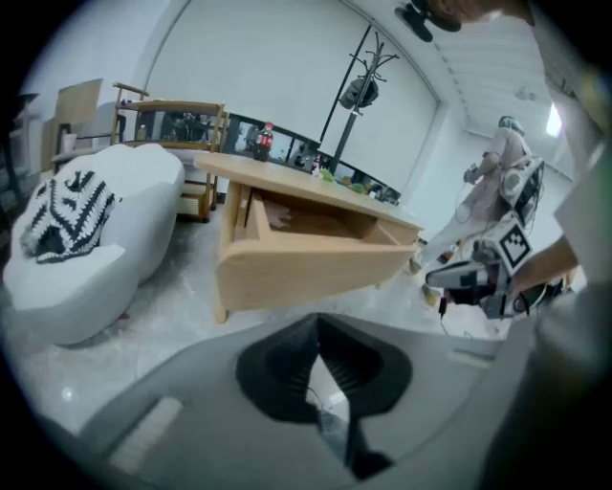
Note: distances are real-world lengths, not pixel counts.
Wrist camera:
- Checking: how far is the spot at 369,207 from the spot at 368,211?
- ~34 millimeters
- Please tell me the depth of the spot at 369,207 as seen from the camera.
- ~350 millimeters
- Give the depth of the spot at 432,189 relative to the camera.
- ~2111 millimeters
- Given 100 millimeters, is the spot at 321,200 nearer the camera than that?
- no
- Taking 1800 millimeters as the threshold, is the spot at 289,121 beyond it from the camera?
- no
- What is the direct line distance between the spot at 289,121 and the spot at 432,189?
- ~2634 millimeters
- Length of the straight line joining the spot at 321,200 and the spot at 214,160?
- ~239 millimeters
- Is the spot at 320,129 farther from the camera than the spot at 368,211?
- yes
